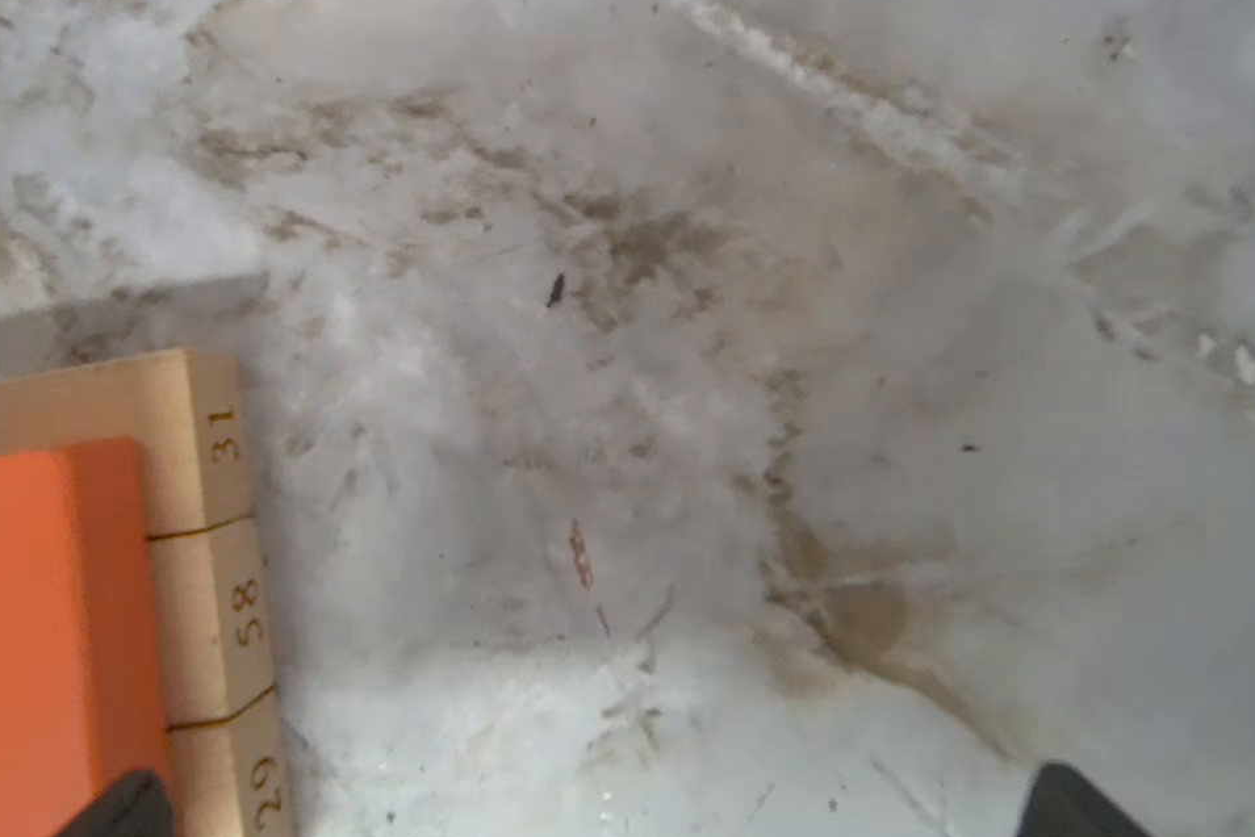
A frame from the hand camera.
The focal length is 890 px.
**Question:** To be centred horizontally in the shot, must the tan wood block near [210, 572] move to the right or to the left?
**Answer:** right

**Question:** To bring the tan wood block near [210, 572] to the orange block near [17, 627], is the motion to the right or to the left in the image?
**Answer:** left

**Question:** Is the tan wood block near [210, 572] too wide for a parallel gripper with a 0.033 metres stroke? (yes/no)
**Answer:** no

